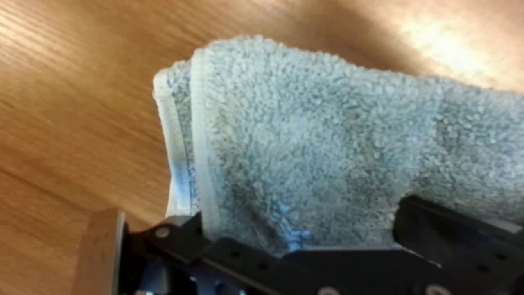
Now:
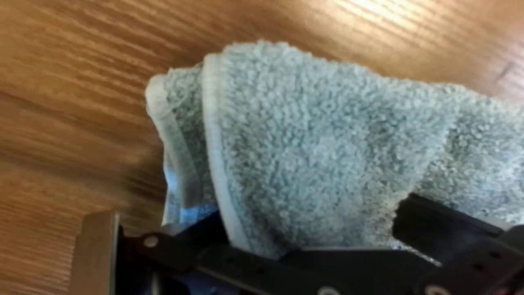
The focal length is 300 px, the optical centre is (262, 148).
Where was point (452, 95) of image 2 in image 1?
moved
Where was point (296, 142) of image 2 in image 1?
moved
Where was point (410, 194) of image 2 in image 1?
moved
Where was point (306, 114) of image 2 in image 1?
moved
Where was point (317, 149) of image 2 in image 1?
moved
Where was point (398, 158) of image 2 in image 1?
moved
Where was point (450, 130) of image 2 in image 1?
moved
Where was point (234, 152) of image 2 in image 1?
moved
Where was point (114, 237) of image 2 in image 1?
on the gripper
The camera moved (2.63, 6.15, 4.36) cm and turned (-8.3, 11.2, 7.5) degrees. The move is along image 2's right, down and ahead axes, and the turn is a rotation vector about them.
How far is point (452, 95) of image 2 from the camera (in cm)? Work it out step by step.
In image 1: it moved, so can't triangulate
Depth by eye ≈ 11.6 cm
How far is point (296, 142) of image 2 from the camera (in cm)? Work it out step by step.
In image 1: it moved, so can't triangulate
Depth by eye ≈ 11.5 cm
